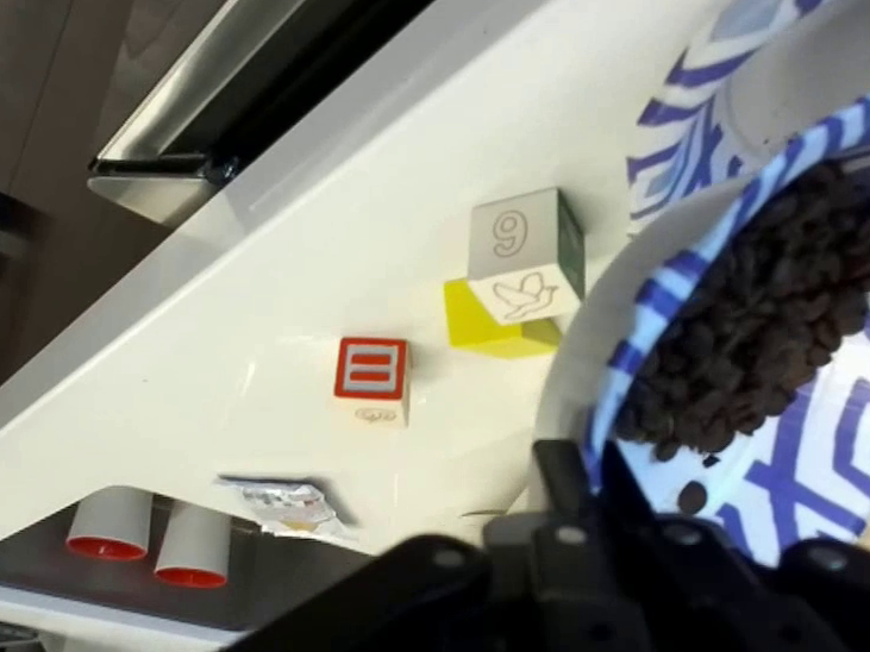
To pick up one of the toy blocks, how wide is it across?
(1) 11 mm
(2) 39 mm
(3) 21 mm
2
